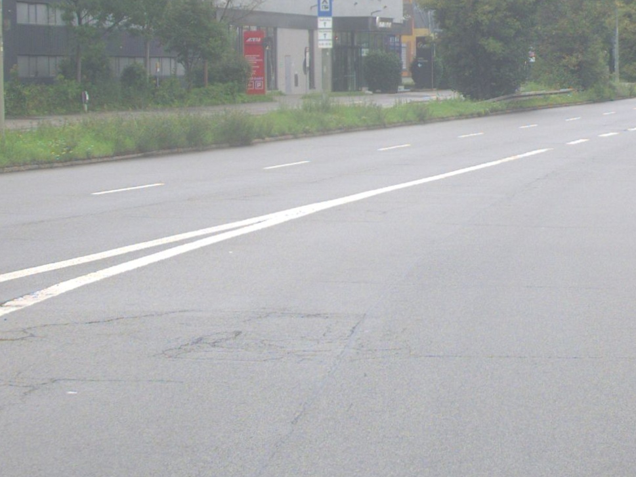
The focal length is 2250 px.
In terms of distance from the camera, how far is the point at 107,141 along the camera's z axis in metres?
41.6

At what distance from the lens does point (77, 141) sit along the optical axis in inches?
1593

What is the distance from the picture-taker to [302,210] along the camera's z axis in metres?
27.2

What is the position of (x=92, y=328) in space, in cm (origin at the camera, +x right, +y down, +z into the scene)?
(-147, 58, 1477)

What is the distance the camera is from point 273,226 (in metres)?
24.6

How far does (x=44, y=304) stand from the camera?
16.2m

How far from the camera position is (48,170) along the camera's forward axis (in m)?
36.7

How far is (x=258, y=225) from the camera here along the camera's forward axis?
24.5m

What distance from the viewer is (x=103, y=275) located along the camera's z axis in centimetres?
1847

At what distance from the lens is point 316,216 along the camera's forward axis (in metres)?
26.1
